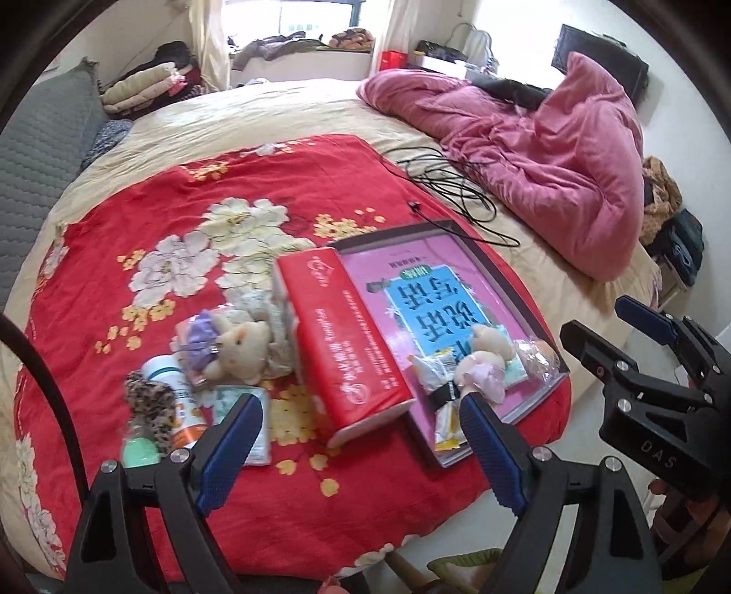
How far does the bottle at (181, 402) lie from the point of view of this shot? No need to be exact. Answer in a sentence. Measured from the camera, the bottle at (181, 402) is 0.22 m away.
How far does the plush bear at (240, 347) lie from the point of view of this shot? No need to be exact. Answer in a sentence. Measured from the camera, the plush bear at (240, 347) is 0.24 m away.
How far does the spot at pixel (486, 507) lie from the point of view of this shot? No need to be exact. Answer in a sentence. Measured from the camera, the spot at pixel (486, 507) is 0.62 m away.
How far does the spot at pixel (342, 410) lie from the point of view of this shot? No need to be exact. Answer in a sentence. Measured from the camera, the spot at pixel (342, 410) is 0.20 m away.
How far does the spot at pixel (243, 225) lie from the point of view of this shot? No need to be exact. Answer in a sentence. Measured from the camera, the spot at pixel (243, 225) is 0.41 m away.
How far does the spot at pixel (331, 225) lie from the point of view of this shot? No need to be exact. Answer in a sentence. Measured from the camera, the spot at pixel (331, 225) is 0.43 m away.
